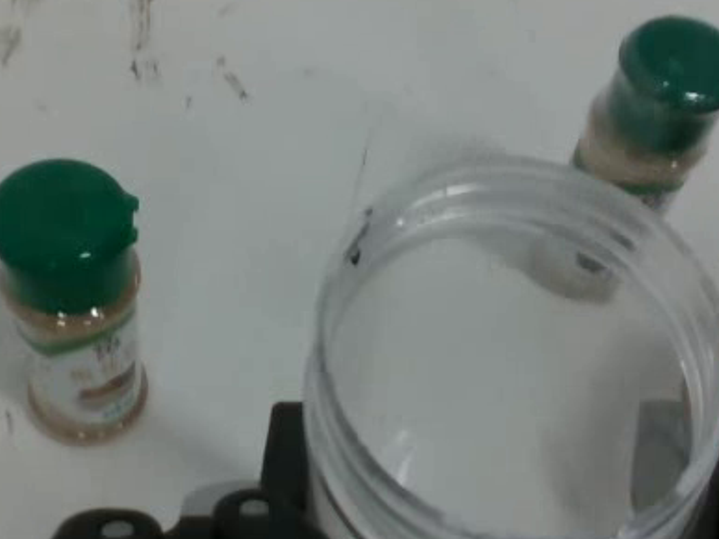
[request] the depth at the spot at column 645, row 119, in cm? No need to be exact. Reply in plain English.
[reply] From the lens, the spot at column 645, row 119 is about 33 centimetres away.
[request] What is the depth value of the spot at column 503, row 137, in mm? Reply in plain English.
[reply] The spot at column 503, row 137 is at a depth of 447 millimetres.
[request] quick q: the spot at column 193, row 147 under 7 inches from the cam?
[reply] no
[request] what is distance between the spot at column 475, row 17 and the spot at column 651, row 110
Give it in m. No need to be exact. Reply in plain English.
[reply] The 3D distance between the spot at column 475, row 17 and the spot at column 651, row 110 comes to 0.17 metres.
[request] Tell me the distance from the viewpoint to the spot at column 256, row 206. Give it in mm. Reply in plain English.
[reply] The z-distance from the camera to the spot at column 256, row 206 is 414 millimetres.
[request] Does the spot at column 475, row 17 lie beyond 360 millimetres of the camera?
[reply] yes
